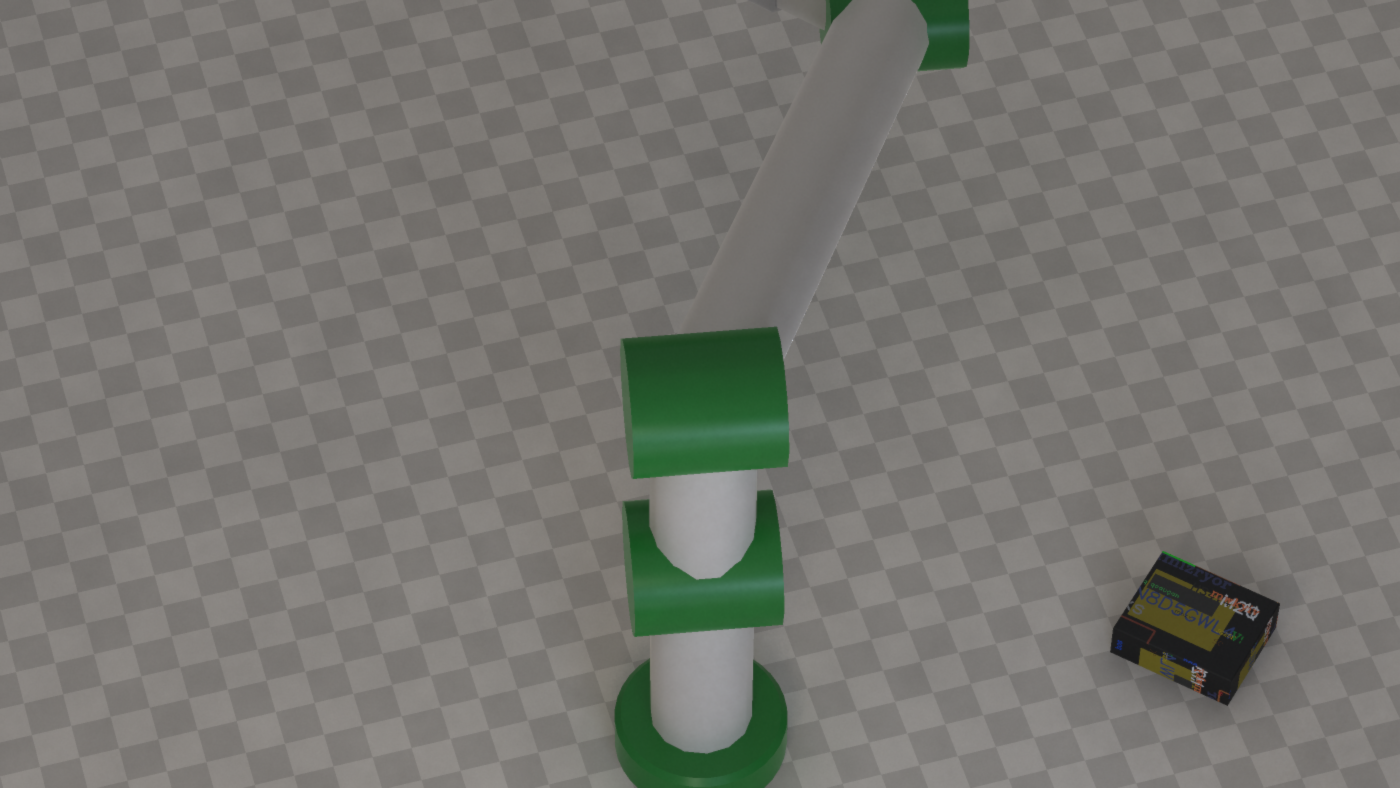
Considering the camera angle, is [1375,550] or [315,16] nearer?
[1375,550]

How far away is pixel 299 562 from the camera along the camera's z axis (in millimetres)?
3249

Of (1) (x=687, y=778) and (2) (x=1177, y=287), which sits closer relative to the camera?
(1) (x=687, y=778)

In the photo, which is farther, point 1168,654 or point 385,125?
point 385,125

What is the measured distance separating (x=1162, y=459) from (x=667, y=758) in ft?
1.396

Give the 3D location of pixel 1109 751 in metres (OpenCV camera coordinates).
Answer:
(0.262, 0.228, 3.159)

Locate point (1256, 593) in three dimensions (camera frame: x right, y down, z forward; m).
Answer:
(0.361, 0.129, 3.203)

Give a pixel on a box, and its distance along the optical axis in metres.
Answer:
[1194, 628], 3.185 metres

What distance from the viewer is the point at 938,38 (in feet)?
10.608

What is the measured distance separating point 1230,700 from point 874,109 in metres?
0.446

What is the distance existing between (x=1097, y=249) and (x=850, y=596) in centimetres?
34.6

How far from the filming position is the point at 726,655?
3038 mm

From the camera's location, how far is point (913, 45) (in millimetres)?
3201

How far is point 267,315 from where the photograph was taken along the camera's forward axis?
133.05 inches

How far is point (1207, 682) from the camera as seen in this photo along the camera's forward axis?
3.174 meters

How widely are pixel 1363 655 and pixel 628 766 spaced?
19.16 inches

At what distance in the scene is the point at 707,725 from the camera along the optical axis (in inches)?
121.66

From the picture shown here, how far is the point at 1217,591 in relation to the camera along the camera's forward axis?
3.204 meters
